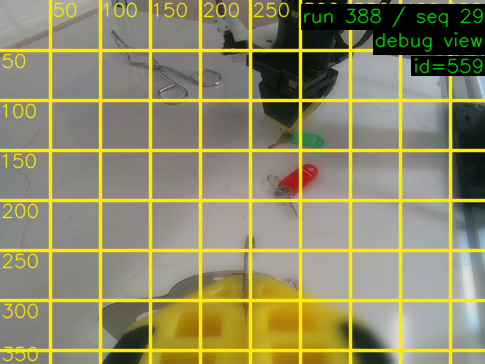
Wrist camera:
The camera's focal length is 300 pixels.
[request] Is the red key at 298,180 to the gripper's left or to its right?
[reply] Looks like right.
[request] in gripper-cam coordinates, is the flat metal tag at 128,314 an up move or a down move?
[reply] That's a move down.
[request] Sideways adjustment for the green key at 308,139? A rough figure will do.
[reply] Approximately 74 mm to the right.
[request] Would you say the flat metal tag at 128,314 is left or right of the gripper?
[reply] Left for the flat metal tag at 128,314.
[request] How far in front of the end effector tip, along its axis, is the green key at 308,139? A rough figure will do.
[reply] 275 mm or so.
